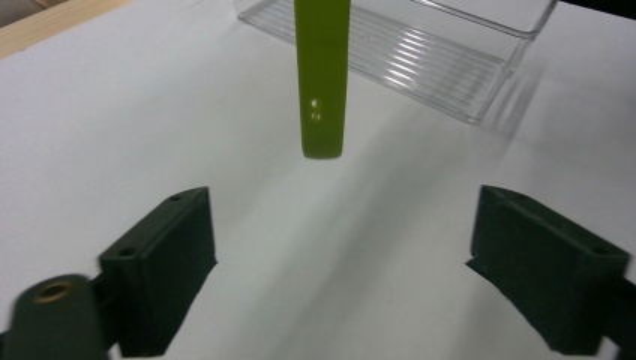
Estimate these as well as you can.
<question>I need to know which of the case near x=323, y=74 and the tray near x=464, y=74 is farther from the camera.
Options: the tray | the case</question>
<answer>the tray</answer>
<question>I need to know which of the spot at x=284, y=228 and the spot at x=53, y=54 is farther from the camera.
Options: the spot at x=284, y=228 | the spot at x=53, y=54</question>
<answer>the spot at x=53, y=54</answer>
<question>I need to know which of the spot at x=117, y=90 and the spot at x=105, y=245 is farther from the camera.
Options: the spot at x=105, y=245 | the spot at x=117, y=90</question>
<answer>the spot at x=117, y=90</answer>
<question>I need to know which of the spot at x=609, y=68 and the spot at x=12, y=174 is farther from the camera.
Options: the spot at x=12, y=174 | the spot at x=609, y=68</question>
<answer>the spot at x=609, y=68</answer>
